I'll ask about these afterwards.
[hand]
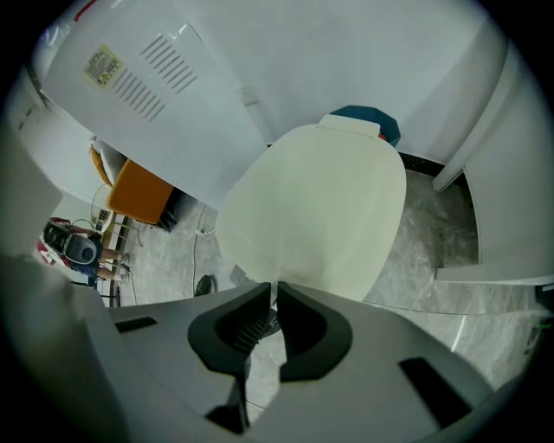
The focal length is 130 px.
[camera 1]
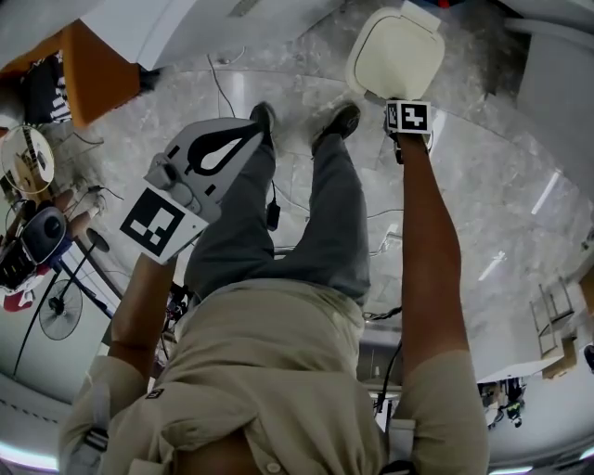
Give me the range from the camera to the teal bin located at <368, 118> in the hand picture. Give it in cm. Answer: 33.0 cm
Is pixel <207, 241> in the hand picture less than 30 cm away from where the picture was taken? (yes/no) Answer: no
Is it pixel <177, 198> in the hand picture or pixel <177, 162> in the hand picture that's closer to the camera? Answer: pixel <177, 162> in the hand picture
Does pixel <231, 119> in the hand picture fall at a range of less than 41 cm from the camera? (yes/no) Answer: yes
